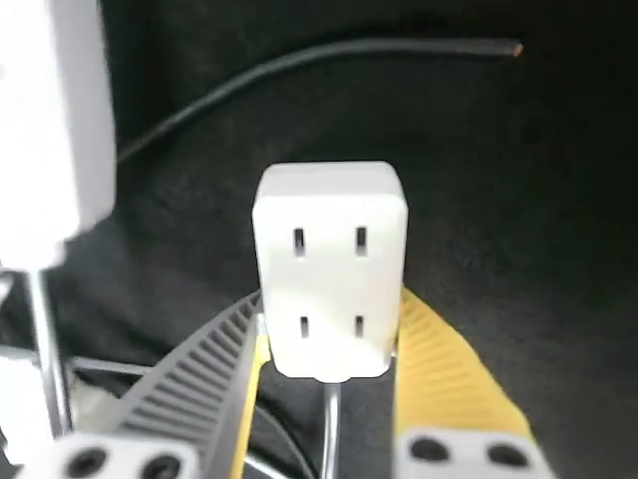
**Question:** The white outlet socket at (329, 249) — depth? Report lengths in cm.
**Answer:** The camera is 9.2 centimetres from the white outlet socket at (329, 249).

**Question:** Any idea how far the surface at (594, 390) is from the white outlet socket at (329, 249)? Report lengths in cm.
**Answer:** roughly 10.4 centimetres

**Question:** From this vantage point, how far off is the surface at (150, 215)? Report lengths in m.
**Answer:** About 0.114 metres.

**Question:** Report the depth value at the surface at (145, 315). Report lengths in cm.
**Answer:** I'd estimate 12.8 centimetres.

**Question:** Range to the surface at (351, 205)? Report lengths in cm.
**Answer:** 8.7 centimetres from the camera.

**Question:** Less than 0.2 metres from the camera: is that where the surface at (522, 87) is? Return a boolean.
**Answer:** true

